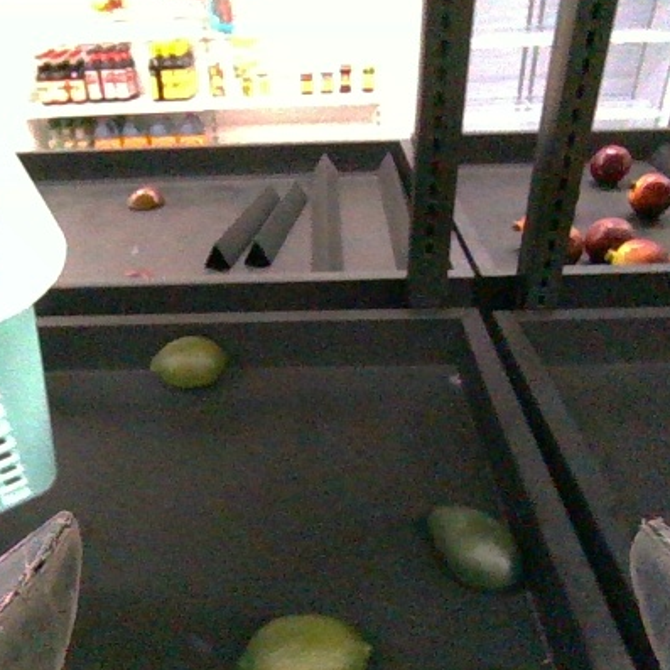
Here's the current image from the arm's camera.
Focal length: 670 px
What's the lateral misalignment of the avocados relative to the jaws? About 0.7 cm left, I think.
how much up/down does the arm need to go, in the end effector's frame, to face the avocados straight on Moving 34.8 cm down aligns it.
Estimate how much forward motion is left before the fingertips draw level with the avocados. 25.3 cm from the fingertips.
